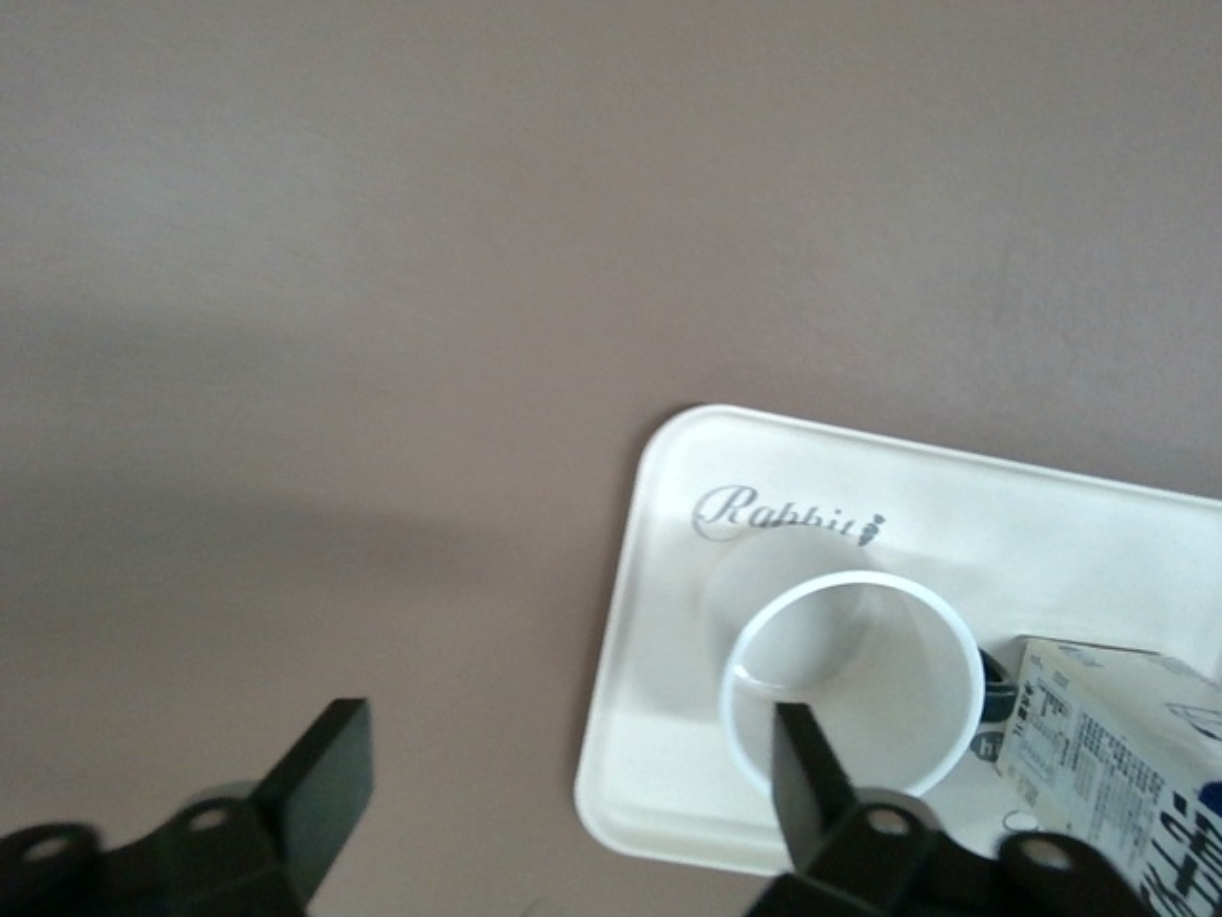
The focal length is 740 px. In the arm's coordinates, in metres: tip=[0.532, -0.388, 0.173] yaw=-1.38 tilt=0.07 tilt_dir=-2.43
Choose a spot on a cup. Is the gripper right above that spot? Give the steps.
Cup: pixel (850, 679)
Going straight down, the gripper lands at: (581, 548)
Error right in the image ≈ 0.122 m
Error up in the image ≈ -0.063 m
Image right, in the arm's axes = (cos(yaw), sin(yaw)) = (cos(-1.38), sin(-1.38)) = (0.190, -0.982)
Image up, in the arm's axes = (-sin(yaw), cos(yaw)) = (0.982, 0.190)
Move = error right · image right + error up · image up = 0.122 · (0.190, -0.982) + (-0.063) · (0.982, 0.190) = (-0.039, -0.132) m
New position = tip + move = (0.532, -0.388) + (-0.039, -0.132) = (0.493, -0.520) m
Distance to move = √((-0.039)² + (-0.132)²) = 0.138 m
Lined up (within 0.02 m)? 0.138 ≥ 0.02, so no
